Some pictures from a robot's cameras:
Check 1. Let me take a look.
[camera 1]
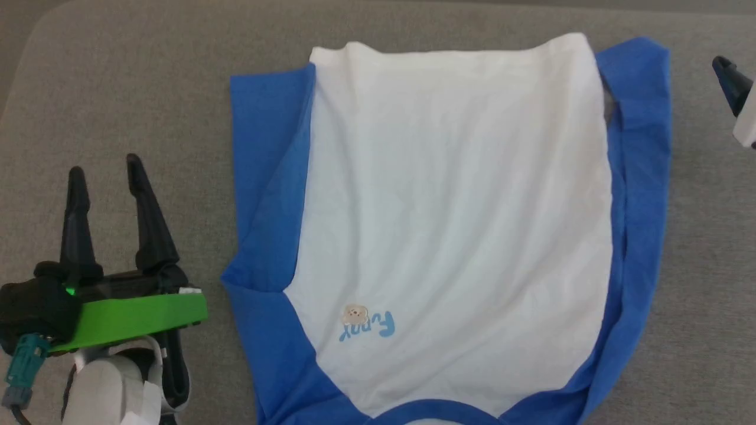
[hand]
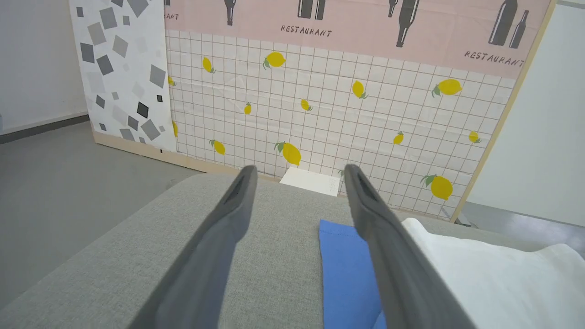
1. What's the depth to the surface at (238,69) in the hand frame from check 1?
87.5 centimetres
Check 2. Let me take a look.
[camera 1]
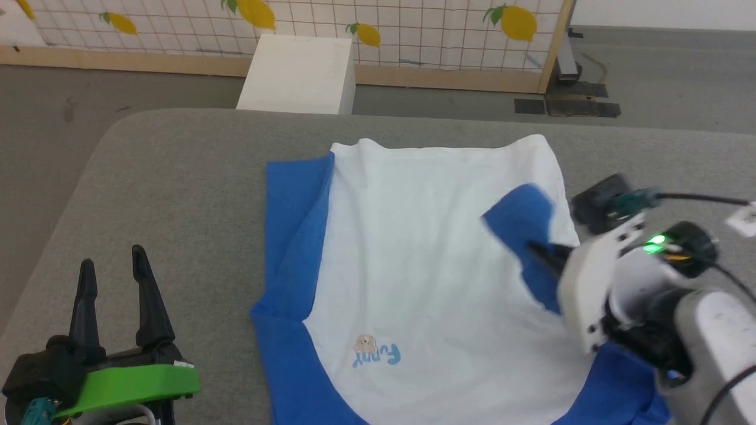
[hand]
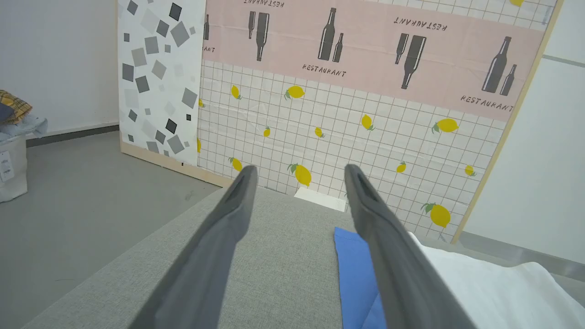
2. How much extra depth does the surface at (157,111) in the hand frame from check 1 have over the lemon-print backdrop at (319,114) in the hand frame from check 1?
18.9 centimetres
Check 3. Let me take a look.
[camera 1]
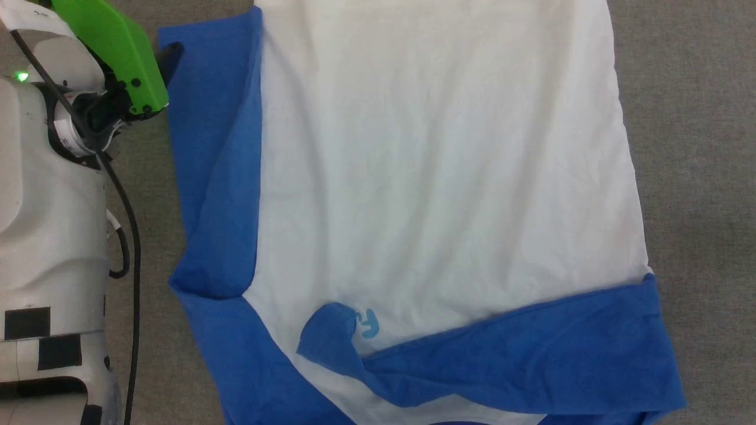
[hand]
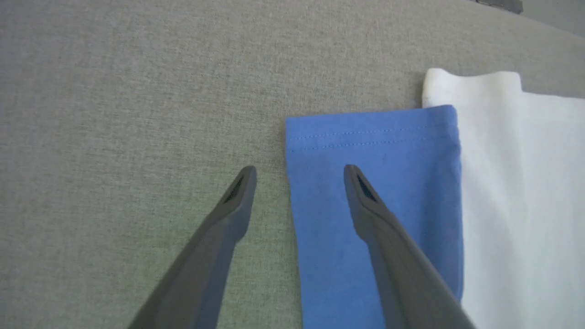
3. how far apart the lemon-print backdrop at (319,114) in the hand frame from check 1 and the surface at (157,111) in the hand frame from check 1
76.0 centimetres
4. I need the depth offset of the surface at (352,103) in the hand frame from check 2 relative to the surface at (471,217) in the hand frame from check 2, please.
-14.1 centimetres
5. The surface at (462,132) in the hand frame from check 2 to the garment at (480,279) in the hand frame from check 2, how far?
62.9 centimetres
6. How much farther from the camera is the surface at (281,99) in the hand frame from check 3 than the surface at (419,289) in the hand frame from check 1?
7.4 centimetres
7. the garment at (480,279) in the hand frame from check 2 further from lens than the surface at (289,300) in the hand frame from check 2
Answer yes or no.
yes
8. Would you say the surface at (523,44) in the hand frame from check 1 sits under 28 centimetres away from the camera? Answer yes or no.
no
